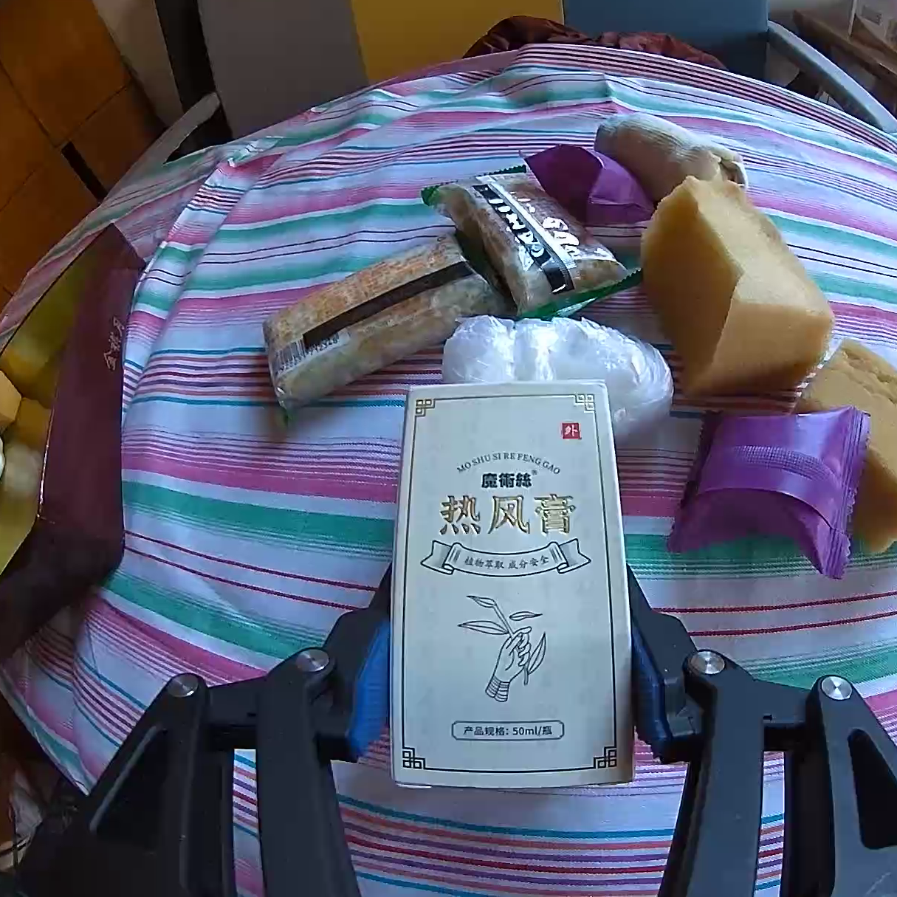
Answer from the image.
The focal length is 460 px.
(1) The cream medicine box width? A rough figure will do. Tell me briefly.
Solution: Measured across, the cream medicine box comes to 5 cm.
(2) what depth is the striped cloth at
A rough figure will do. Use a full sentence.
Solution: The z-distance from the camera to the striped cloth is 16 cm.
(3) Between the yellow sponge block at 746,318 and the striped cloth at 258,522, what's the distance? A rough figure will do. Use a full sentence.
Solution: Going straight from the yellow sponge block at 746,318 to the striped cloth at 258,522 covers 19 cm.
